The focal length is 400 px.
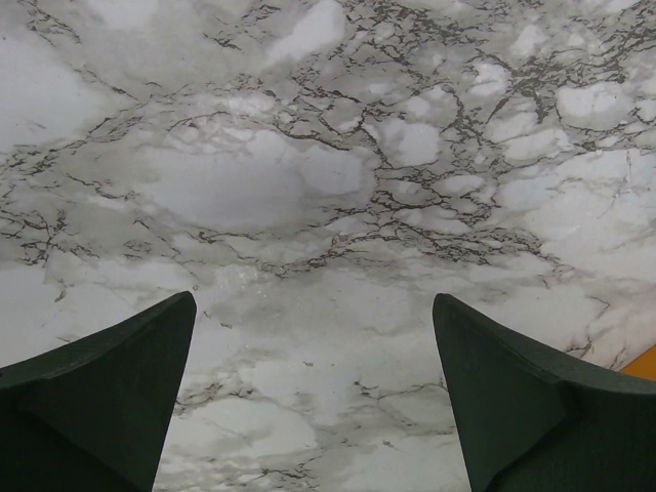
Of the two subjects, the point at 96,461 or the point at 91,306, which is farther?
the point at 91,306

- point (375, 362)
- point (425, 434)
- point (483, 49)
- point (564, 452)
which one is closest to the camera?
point (564, 452)

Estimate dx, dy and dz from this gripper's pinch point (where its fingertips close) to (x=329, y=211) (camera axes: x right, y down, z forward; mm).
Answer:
(6, -39, 63)

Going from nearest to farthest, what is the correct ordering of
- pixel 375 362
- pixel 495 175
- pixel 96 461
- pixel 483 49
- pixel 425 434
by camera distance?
pixel 96 461
pixel 483 49
pixel 495 175
pixel 375 362
pixel 425 434

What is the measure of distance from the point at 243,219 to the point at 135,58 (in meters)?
0.089

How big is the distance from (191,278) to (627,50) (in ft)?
0.816

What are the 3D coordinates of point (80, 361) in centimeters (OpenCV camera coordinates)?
(-5.3, 2.3, 8.4)

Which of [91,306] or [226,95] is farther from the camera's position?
[91,306]

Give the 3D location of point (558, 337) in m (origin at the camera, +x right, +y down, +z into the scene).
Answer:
(0.140, 0.054, 0.246)

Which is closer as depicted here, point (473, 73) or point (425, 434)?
point (473, 73)

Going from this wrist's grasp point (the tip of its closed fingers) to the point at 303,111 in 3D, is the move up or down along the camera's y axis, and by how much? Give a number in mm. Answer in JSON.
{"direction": "up", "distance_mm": 87}

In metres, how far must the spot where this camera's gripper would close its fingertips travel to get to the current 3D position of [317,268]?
0.074

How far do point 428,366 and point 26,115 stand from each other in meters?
0.253

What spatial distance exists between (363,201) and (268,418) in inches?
5.96

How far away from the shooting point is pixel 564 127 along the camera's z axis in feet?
0.666

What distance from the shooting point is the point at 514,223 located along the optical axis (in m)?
0.219

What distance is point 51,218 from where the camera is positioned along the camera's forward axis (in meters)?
0.205

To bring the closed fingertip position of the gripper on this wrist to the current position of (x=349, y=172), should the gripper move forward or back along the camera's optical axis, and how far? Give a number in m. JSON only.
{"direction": "forward", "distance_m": 0.056}

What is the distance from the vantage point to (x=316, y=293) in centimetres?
22.7

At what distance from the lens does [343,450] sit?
0.268 m

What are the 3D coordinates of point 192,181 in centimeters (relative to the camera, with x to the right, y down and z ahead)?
(-7.1, -3.5, 20.3)

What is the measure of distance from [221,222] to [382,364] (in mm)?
127

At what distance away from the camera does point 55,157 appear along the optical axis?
0.195 meters

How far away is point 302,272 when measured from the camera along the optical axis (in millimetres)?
223

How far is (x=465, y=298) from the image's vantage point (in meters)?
0.234

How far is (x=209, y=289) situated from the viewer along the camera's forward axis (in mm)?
223
